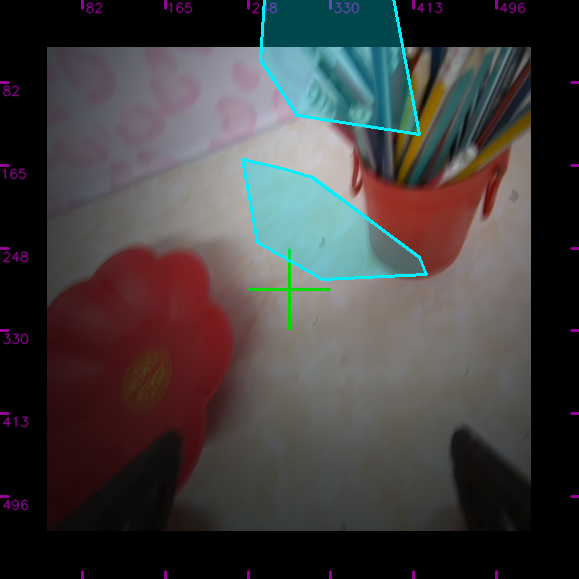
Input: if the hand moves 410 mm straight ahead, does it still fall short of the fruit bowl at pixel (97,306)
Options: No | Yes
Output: No
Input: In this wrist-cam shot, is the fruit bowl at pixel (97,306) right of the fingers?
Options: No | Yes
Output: No
